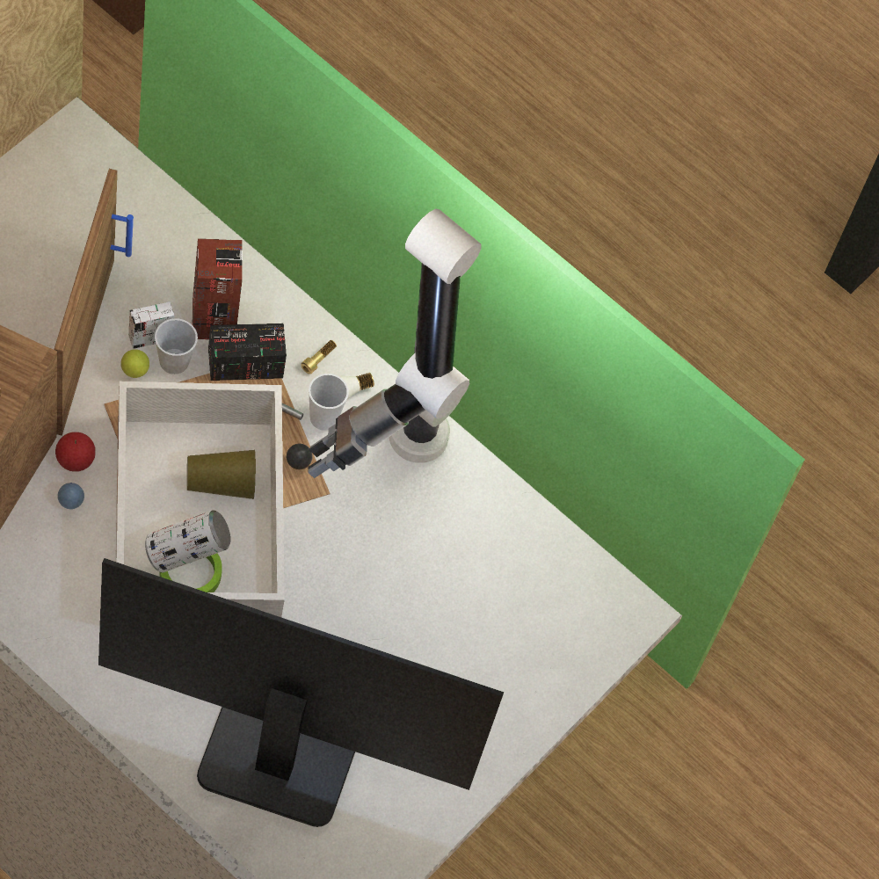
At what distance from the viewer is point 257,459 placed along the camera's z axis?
4749 mm

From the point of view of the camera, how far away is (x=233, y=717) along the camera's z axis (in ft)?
14.858

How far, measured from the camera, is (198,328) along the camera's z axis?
481.2 centimetres

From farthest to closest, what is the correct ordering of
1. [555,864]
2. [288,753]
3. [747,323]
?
[747,323] → [555,864] → [288,753]

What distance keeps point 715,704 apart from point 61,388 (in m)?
1.432

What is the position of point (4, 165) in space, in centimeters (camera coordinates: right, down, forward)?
(-74.2, -46.7, 495.7)

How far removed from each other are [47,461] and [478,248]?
0.921 metres

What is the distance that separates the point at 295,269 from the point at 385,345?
22.4cm

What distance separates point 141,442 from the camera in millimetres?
4738

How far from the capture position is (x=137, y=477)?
4.708m

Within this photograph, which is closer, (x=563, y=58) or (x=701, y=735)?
(x=701, y=735)

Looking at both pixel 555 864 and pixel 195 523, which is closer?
pixel 195 523

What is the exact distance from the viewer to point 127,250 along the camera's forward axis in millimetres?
4788

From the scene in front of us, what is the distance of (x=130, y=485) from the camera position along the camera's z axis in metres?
4.700

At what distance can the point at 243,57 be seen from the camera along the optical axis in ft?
16.162

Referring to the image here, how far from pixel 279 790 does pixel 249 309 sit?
2.829 feet

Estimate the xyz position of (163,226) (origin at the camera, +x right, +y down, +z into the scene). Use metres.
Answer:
(-0.469, -0.363, 4.939)

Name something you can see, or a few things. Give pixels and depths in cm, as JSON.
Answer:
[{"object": "cup", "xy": [175, 345], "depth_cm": 481.8}]
